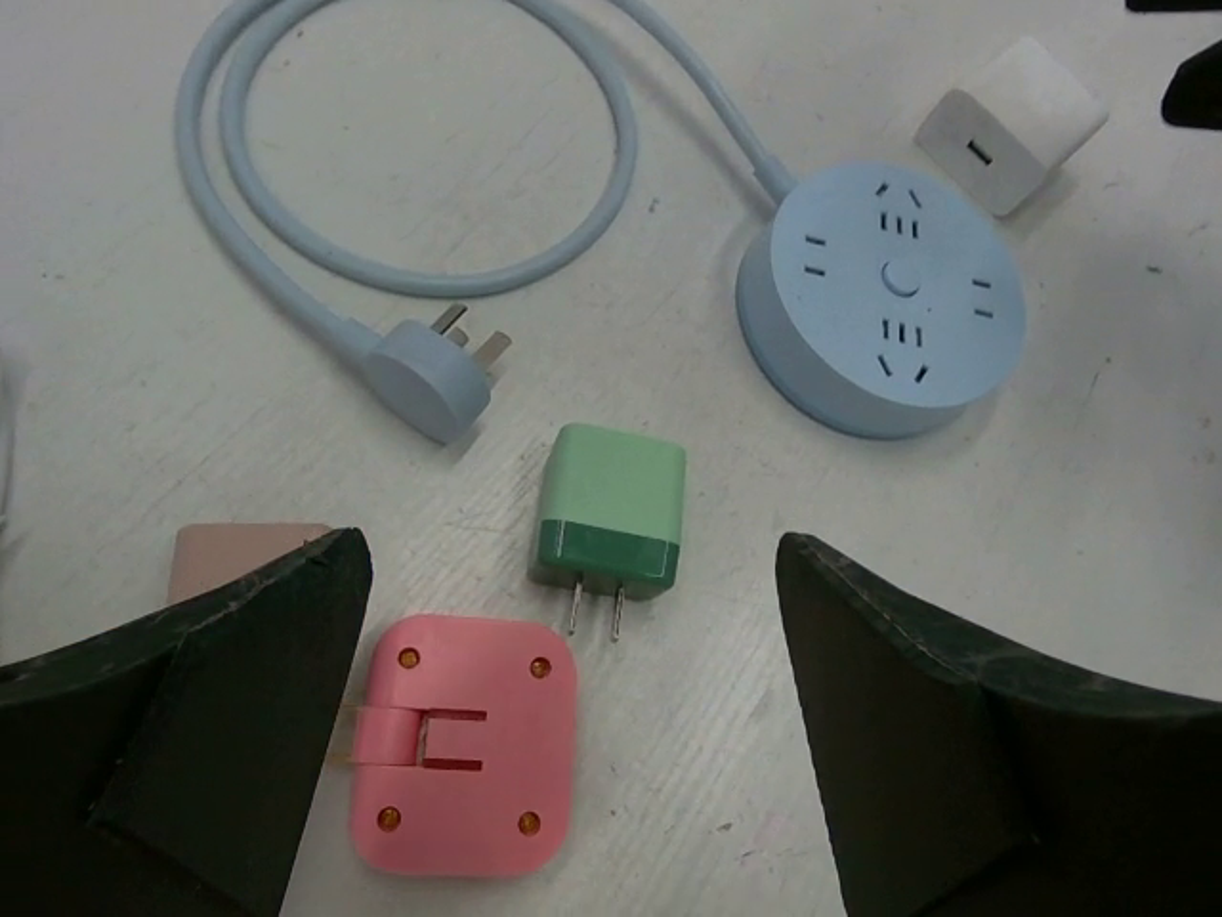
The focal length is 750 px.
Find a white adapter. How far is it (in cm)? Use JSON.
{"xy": [881, 287], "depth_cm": 26.1}
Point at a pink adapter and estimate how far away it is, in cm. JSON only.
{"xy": [464, 744], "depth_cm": 19.8}
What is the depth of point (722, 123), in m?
0.309
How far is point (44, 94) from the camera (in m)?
0.250
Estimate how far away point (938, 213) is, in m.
0.279
